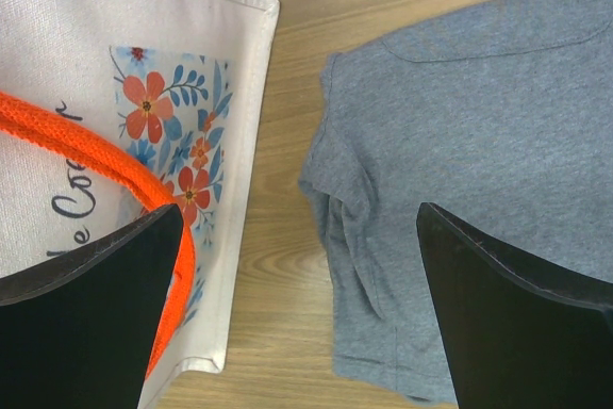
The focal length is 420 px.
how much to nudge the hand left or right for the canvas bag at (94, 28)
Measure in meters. 0.099 to the left
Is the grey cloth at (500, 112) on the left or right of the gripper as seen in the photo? right
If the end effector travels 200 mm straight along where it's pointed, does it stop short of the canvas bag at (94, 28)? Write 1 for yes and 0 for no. 0
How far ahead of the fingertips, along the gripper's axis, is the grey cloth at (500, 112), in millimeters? 114
